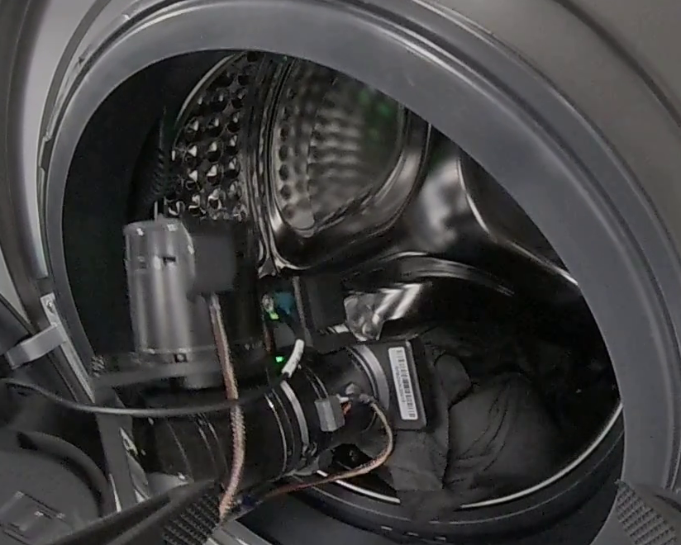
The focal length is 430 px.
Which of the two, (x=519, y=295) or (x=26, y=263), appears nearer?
(x=26, y=263)

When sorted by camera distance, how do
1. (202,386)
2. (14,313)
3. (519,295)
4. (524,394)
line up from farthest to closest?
1. (519,295)
2. (524,394)
3. (14,313)
4. (202,386)

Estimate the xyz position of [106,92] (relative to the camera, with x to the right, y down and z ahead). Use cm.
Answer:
(-9.2, -6.9, 15.0)

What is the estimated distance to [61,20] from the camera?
15.8 centimetres

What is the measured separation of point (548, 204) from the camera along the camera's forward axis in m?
0.09

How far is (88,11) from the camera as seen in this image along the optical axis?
5.83 inches

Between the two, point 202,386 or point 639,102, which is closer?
point 639,102

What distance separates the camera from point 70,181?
0.19 meters

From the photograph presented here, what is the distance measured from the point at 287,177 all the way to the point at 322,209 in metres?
0.06

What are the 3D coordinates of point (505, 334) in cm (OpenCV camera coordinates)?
(14.9, 5.7, 36.7)

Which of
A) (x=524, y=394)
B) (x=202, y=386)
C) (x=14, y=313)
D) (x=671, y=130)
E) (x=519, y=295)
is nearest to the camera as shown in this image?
(x=671, y=130)

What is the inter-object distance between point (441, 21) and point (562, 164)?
0.04m

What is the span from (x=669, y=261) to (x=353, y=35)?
0.307ft

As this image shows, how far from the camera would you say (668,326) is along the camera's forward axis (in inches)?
3.38

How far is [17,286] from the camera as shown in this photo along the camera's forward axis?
0.940 ft

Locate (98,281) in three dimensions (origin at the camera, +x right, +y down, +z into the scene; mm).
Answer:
(-151, 5, 252)

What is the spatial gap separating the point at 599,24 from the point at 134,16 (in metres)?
0.14

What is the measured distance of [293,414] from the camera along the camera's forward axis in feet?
0.61

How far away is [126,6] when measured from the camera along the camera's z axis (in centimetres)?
13.6

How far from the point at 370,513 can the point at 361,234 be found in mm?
288

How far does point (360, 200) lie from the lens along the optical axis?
46.3 cm

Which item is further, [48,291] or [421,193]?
[421,193]

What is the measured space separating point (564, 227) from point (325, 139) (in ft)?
1.31
